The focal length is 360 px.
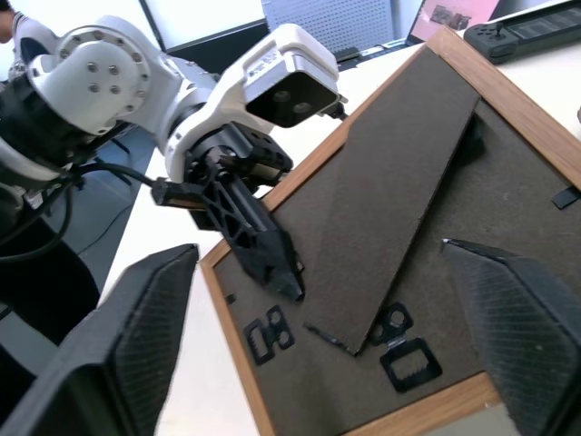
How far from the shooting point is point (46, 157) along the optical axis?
225 millimetres

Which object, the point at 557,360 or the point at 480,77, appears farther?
the point at 480,77

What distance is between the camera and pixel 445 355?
0.370 feet

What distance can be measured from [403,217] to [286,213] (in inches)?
2.27

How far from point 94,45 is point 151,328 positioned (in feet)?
0.61

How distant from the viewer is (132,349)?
2.44 inches

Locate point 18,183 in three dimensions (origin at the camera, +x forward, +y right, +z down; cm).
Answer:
(23.5, -17.7, -2.2)

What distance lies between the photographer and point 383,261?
12.8 cm

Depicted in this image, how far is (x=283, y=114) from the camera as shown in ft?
0.56

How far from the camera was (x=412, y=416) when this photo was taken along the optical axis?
0.11m

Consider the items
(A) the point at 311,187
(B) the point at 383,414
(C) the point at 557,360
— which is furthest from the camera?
(A) the point at 311,187

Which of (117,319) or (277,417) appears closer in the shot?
(117,319)

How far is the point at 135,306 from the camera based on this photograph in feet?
0.22

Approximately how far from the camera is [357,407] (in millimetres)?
125

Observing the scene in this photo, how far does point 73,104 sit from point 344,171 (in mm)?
161

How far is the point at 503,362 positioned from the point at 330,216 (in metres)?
0.08

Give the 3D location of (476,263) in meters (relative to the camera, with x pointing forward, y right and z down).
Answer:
(0.087, 0.046, 0.011)

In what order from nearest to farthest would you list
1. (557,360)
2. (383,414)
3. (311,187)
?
(557,360)
(383,414)
(311,187)

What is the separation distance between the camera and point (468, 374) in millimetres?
108

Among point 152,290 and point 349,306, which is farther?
point 349,306

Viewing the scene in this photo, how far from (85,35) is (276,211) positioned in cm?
14.1

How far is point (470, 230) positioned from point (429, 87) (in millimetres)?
60

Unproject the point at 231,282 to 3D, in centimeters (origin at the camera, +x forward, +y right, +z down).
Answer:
(17.9, -2.7, 3.3)
